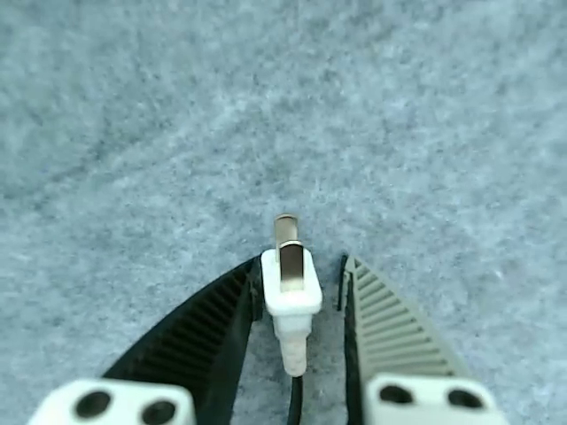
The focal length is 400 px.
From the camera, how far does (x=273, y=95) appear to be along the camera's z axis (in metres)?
0.096

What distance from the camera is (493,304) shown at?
131 mm

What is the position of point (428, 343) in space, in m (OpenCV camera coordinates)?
(0.032, 0.028, 0.088)

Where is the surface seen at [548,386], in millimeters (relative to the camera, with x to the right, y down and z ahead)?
(101, 66, 152)

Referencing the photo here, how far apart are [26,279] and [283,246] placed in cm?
7.8

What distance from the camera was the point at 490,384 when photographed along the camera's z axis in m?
0.149

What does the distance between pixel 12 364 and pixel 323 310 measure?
10.6cm

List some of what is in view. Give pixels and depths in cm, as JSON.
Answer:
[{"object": "white plug", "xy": [290, 288], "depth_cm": 10.7}]

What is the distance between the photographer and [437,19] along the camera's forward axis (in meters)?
0.090

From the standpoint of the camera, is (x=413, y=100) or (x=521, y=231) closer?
(x=413, y=100)

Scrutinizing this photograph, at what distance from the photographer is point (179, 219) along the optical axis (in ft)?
0.364

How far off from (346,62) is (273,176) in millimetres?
33

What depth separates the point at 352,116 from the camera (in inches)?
3.91

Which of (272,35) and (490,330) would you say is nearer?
(272,35)

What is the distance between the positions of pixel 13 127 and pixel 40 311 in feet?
0.191

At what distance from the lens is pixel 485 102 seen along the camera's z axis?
99 millimetres

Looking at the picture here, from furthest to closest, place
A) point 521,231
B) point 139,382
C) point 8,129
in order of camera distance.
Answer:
1. point 521,231
2. point 8,129
3. point 139,382

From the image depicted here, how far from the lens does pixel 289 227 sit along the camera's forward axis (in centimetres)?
10.9
